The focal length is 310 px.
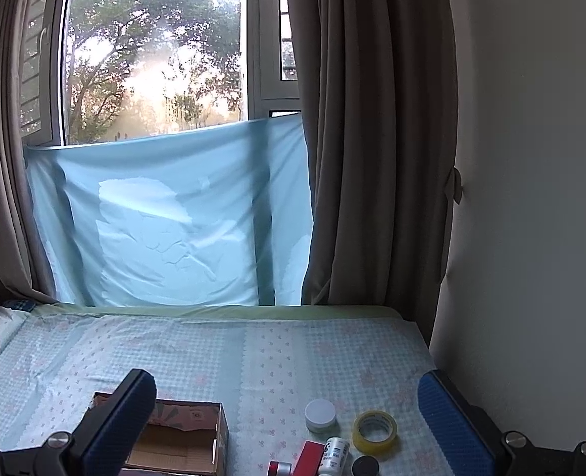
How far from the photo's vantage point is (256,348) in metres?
0.848

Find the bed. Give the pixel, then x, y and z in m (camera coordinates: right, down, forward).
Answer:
(285, 344), at (-0.021, 0.307, 0.866)

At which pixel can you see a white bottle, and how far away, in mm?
[332, 462], 469 mm

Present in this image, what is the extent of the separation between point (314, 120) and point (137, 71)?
0.756 meters

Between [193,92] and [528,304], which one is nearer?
[528,304]

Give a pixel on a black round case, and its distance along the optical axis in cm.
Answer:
[364,470], 45.0 cm

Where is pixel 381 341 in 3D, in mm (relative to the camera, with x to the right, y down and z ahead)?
(264, 302, 859)

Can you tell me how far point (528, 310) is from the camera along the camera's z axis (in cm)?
55.7

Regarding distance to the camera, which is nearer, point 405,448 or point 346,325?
point 405,448

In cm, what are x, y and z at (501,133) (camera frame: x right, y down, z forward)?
(54.2, -29.8, 65.1)

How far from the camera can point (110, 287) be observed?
129.9 centimetres

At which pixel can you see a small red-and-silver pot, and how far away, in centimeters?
[279,473], 45.0 centimeters

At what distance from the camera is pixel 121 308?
1029 millimetres

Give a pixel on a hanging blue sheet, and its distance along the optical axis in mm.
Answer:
(169, 222), 1206 mm

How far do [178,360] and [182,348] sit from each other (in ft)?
0.180

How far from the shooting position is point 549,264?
1.641ft

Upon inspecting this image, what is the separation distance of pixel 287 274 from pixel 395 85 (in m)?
0.845

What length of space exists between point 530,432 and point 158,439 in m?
0.863

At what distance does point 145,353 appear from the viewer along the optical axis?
81.2 centimetres

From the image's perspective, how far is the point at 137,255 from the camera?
4.139ft

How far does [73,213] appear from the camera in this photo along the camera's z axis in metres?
1.160

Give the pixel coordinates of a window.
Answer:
(156, 41)

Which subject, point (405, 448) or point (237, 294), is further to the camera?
point (237, 294)
